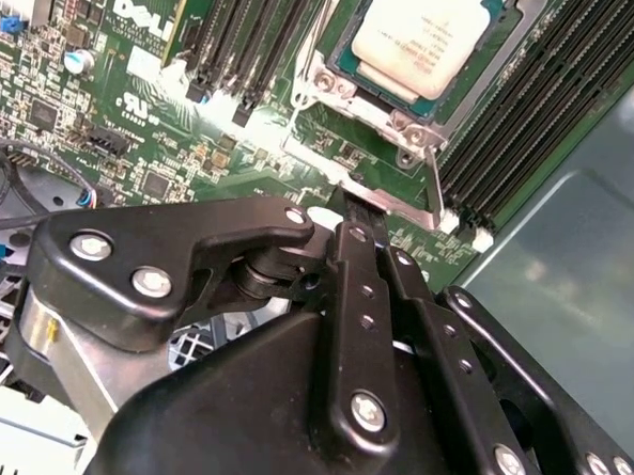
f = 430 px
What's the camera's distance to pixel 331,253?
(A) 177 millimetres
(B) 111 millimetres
B
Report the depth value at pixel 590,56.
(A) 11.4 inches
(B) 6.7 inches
B
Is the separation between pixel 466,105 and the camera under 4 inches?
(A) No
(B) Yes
A
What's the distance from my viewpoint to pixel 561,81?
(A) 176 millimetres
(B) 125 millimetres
A
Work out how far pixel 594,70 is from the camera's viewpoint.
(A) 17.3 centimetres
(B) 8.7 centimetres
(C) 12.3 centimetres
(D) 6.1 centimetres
A
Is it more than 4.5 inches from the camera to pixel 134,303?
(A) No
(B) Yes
A
